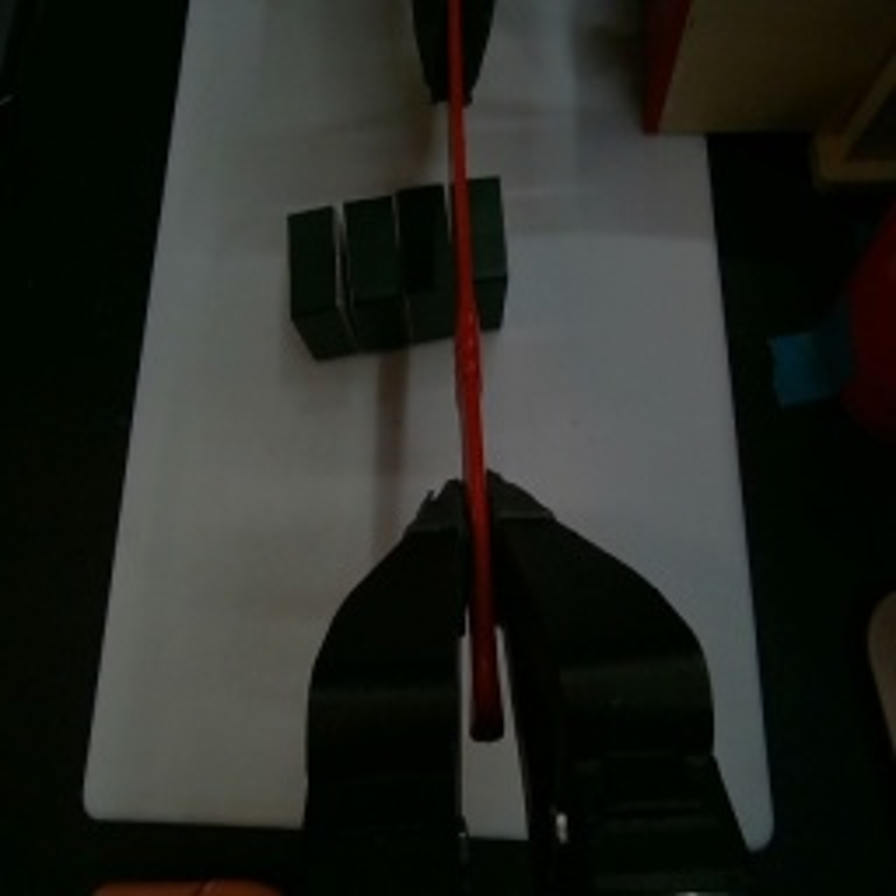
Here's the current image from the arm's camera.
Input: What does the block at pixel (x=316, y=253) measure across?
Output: About 0.02 meters
